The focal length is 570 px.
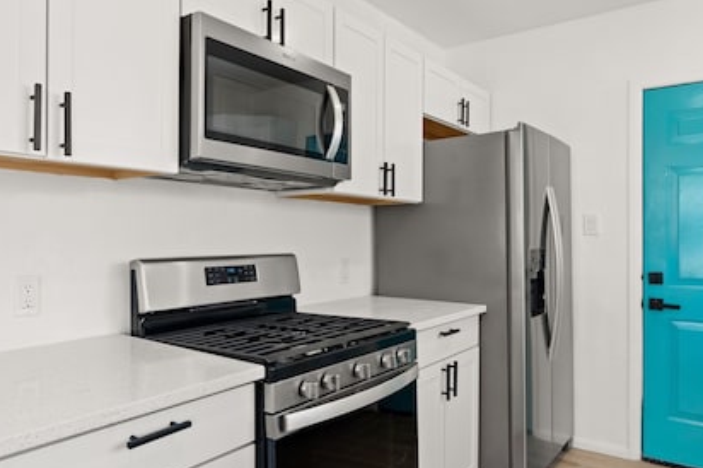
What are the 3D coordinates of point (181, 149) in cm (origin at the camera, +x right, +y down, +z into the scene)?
(-50, -25, 167)

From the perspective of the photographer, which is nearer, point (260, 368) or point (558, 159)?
point (260, 368)

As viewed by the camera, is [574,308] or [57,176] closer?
[57,176]

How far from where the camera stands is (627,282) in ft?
10.8

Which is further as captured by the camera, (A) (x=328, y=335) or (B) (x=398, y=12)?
(B) (x=398, y=12)

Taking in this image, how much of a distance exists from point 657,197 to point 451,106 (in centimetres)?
120

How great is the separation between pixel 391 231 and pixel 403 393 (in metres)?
1.22

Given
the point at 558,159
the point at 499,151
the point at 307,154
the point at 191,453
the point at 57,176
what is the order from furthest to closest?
the point at 558,159, the point at 499,151, the point at 307,154, the point at 57,176, the point at 191,453

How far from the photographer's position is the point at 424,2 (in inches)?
125

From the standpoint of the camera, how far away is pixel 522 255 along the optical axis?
270 cm

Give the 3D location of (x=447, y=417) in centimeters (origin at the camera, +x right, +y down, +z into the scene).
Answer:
(41, 78, 249)

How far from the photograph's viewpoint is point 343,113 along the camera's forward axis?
7.16 ft

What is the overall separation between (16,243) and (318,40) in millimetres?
1305

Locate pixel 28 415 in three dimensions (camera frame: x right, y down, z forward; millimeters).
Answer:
(-598, 336, 1016)

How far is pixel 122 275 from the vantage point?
1.83 m

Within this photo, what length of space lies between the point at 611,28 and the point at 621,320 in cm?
165

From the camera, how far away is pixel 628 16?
3.34 m

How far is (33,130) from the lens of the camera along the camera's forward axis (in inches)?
51.4

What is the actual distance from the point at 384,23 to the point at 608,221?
170cm

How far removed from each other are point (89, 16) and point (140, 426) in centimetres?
102

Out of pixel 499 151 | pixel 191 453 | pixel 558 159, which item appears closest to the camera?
pixel 191 453

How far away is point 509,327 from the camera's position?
2.73m

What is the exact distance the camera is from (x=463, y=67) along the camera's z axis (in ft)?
12.7
